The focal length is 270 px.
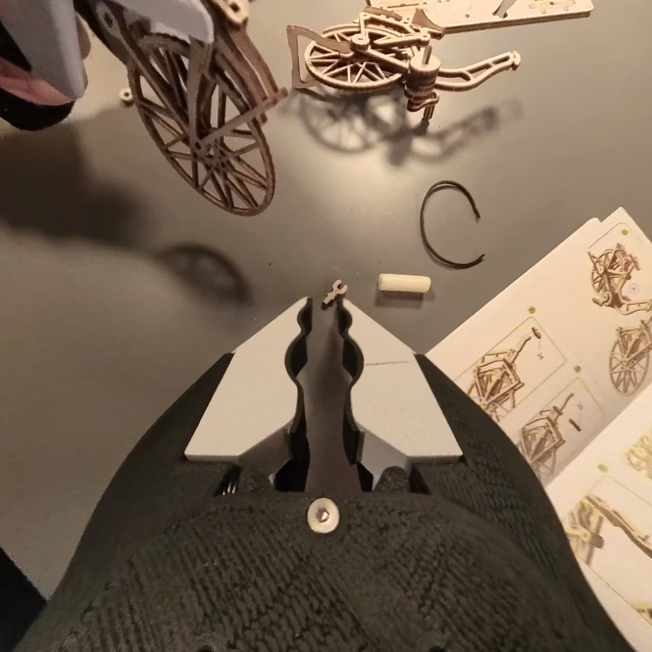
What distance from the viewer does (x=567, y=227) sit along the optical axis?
6.75 inches

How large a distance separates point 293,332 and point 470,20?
10.45 inches

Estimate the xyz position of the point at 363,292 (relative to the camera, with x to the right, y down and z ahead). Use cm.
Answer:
(2.2, -1.9, 15.9)

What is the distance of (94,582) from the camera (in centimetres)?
4.5

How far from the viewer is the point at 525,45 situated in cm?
19.8

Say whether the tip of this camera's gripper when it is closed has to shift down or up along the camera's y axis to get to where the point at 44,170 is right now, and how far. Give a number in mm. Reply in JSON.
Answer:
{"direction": "up", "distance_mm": 79}

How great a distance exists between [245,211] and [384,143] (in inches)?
4.28

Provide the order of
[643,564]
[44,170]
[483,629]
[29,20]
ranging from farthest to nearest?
[44,170]
[643,564]
[29,20]
[483,629]

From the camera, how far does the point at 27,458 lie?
135 mm

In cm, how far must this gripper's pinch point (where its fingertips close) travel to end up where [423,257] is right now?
6.6

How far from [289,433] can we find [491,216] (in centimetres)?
17.9

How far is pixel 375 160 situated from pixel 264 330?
0.14 m

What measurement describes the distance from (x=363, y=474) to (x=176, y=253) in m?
0.16

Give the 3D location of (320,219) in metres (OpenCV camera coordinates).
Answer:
(-0.004, -0.064, 0.166)

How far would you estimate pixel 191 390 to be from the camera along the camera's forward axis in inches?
3.24

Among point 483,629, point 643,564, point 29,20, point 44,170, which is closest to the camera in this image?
point 483,629

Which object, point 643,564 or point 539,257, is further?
point 539,257

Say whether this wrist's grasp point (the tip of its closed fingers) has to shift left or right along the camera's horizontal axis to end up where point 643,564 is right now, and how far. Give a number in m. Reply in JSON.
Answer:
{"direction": "right", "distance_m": 0.130}

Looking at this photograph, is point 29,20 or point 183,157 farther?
point 183,157

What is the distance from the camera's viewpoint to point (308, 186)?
0.17 meters

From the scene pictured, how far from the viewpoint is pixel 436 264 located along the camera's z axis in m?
0.16

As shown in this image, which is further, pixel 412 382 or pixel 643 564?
pixel 643 564

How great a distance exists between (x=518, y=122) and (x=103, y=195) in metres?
0.27

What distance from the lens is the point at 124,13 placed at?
86 millimetres

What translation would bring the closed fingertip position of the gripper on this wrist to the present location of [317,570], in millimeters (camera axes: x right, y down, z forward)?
(-1, 53, -110)

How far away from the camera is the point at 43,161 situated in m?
0.17

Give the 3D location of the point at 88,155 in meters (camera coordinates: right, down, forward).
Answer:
(-0.145, -0.104, 0.167)
